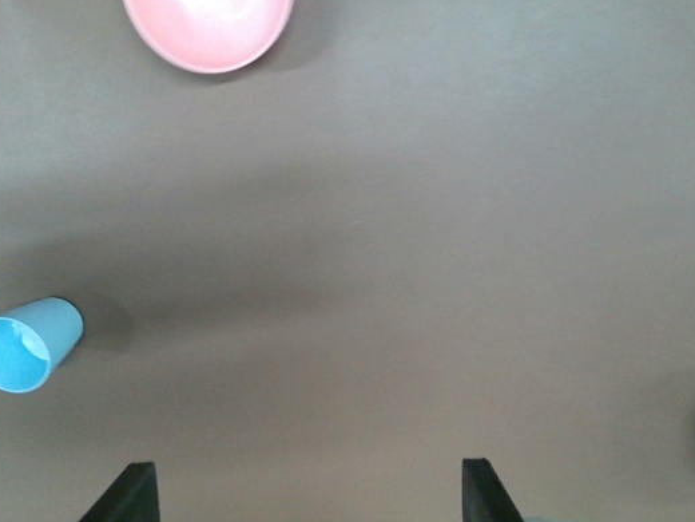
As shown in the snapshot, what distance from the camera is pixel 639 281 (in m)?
0.509

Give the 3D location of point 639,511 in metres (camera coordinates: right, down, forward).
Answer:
(0.341, 0.293, 0.589)

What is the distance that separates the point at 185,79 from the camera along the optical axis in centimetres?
47.3

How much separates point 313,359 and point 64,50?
0.377 meters

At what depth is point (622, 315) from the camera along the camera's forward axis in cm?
52.0

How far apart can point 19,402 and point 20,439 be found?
5.2cm

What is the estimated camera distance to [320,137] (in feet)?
1.583

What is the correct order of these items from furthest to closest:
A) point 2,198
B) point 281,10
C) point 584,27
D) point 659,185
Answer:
point 2,198 > point 659,185 > point 584,27 > point 281,10

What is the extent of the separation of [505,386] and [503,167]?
231 mm

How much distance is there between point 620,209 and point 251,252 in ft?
1.173

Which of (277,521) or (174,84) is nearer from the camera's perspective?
(174,84)

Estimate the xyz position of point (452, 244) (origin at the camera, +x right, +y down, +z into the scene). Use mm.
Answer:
(102, -16, 506)

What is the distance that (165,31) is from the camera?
429mm

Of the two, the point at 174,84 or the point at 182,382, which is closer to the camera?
the point at 174,84

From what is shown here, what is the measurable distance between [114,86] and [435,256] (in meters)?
0.340

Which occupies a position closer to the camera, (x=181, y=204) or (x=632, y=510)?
(x=181, y=204)

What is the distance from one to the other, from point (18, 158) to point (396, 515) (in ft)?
1.847

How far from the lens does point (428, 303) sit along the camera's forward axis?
525 millimetres

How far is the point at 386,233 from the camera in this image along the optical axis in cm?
50.6

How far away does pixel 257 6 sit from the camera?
441mm

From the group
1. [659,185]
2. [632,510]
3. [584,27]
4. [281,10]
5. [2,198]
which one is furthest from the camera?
[632,510]

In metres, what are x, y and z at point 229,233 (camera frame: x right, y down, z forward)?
(-0.117, -0.027, 0.513)

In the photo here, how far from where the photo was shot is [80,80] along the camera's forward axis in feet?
1.566
